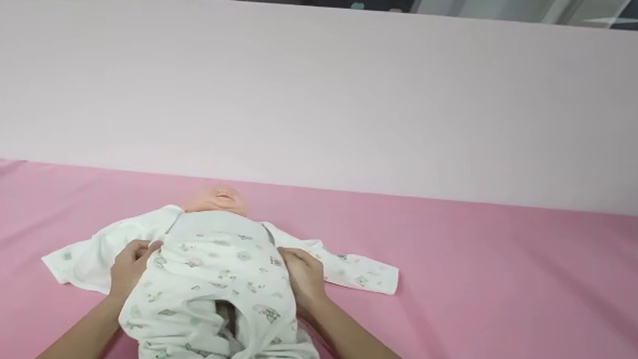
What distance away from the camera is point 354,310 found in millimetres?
456

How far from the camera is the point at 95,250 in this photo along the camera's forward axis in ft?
1.235

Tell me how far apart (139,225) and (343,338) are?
1.027ft

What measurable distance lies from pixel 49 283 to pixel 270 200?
49.7 centimetres

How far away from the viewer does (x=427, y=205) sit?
918mm

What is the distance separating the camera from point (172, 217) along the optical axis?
446 mm

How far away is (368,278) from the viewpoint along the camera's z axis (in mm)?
523

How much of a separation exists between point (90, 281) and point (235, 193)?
281 millimetres

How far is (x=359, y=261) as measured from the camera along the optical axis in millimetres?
547

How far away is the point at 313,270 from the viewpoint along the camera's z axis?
1.383 feet

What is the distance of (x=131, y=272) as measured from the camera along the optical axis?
0.318 m

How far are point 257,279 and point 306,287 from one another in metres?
0.069

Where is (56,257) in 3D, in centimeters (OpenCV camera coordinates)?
(-33.7, 13.0, 35.4)

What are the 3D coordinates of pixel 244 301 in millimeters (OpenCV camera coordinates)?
(-66, 155, 308)

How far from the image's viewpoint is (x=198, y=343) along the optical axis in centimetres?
24.0

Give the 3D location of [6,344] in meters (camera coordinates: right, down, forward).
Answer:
(-0.302, 0.214, 0.232)
